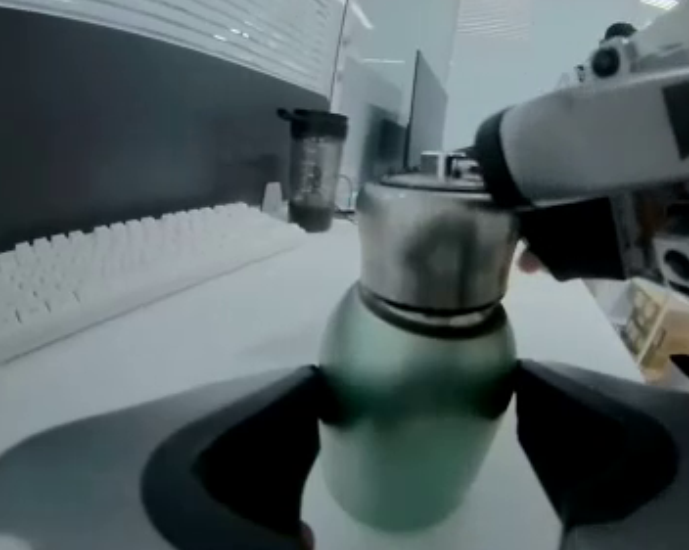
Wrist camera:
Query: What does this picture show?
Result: A gripper holds a green bottle with a silver top over a white desk, while another robotic arm reaches in at the bottle's top.
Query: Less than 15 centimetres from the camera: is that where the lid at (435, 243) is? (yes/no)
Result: yes
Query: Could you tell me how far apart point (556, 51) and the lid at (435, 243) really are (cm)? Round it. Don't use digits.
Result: two hundred one centimetres
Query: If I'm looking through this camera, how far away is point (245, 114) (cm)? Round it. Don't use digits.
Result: forty-three centimetres
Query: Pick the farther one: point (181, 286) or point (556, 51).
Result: point (556, 51)
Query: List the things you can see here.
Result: Gripper, green bottle, robotic arm, keyboard, shaker bottle, desk, monitor
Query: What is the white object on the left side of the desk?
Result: It is a keyboard.
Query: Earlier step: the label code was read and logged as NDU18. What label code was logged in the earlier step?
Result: The label code logged was NDU18.
